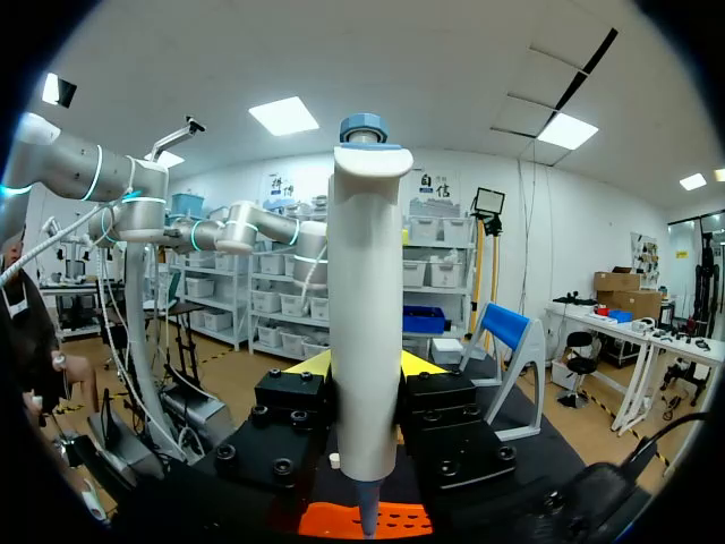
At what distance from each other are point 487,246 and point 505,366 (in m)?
1.458

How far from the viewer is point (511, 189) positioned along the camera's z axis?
8.214 feet

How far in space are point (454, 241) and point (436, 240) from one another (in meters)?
0.182

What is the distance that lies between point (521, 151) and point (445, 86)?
148.5 centimetres

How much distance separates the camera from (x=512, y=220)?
2.493 meters

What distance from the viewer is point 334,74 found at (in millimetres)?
1485

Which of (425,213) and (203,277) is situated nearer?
(425,213)

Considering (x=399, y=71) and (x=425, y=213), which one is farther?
(x=425, y=213)

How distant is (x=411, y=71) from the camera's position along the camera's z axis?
1408mm

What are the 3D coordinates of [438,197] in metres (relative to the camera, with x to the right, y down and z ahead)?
(0.839, -0.789, 2.649)

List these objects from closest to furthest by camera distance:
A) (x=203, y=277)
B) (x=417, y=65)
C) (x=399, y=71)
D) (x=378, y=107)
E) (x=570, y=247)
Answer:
(x=417, y=65)
(x=399, y=71)
(x=378, y=107)
(x=570, y=247)
(x=203, y=277)

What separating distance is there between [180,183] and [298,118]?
333.3 centimetres

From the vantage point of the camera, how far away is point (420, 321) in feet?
6.760

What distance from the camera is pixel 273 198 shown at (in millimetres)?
3027

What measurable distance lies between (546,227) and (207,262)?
14.896ft

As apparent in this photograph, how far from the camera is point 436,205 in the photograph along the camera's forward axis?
2646mm

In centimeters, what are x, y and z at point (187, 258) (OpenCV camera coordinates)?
(-261.4, -8.6, 275.4)

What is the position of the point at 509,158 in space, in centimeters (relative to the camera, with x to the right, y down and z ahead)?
(185.9, -140.1, 251.1)

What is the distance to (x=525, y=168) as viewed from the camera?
8.097 feet

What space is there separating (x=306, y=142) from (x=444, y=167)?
1.760 metres

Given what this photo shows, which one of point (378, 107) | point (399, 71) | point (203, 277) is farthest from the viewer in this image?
point (203, 277)

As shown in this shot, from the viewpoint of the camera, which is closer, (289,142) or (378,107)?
(378,107)

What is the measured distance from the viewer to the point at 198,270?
8.563ft
